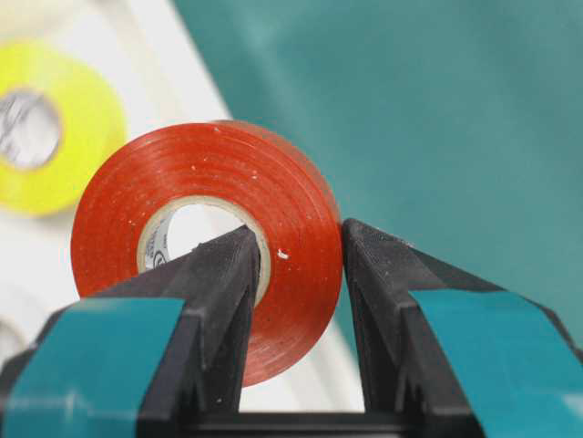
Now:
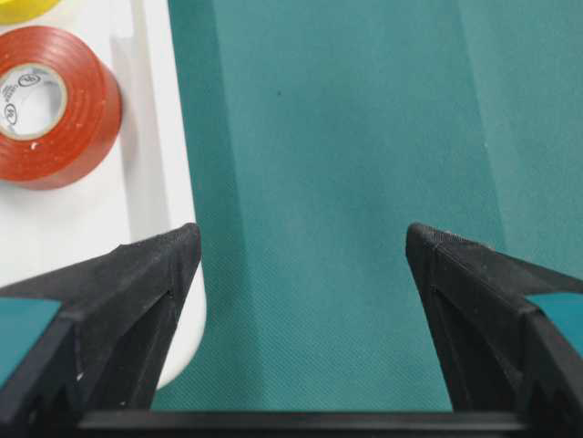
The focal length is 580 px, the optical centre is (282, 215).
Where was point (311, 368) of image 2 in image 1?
out of view
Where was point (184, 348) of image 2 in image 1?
out of view
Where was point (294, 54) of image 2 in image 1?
[408, 154]
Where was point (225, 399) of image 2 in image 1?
out of view
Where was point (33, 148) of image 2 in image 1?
hidden
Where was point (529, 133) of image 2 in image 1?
out of view
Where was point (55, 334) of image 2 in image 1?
on the gripper
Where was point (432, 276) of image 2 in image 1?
on the gripper
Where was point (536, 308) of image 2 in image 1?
on the gripper
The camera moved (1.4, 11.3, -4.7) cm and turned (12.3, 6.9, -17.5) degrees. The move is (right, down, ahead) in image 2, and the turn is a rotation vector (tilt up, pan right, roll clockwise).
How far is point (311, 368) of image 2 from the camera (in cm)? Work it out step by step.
In image 1: out of view, so can't triangulate
Depth: about 24.7 cm
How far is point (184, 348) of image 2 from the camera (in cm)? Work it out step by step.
In image 1: out of view, so can't triangulate
Depth: about 21.6 cm
